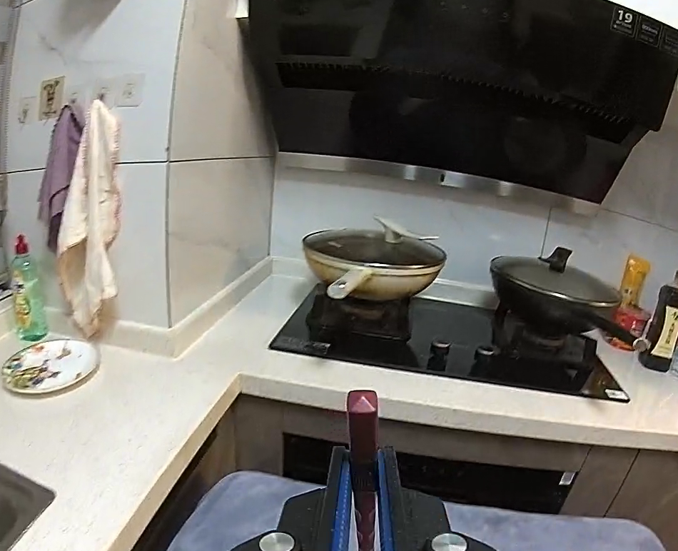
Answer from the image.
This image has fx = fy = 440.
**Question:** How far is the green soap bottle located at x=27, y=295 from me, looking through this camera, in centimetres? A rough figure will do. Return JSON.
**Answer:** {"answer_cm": 76}

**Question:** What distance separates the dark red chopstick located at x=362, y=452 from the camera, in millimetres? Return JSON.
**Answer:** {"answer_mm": 105}

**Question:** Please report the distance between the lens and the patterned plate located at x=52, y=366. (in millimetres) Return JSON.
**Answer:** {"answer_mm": 675}

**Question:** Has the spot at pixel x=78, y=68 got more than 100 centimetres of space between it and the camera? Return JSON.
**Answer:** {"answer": false}

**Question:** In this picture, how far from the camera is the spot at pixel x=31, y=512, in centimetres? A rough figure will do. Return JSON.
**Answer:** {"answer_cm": 37}

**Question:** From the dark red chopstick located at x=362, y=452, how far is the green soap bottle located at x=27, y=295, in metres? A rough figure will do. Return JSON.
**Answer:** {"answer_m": 0.93}

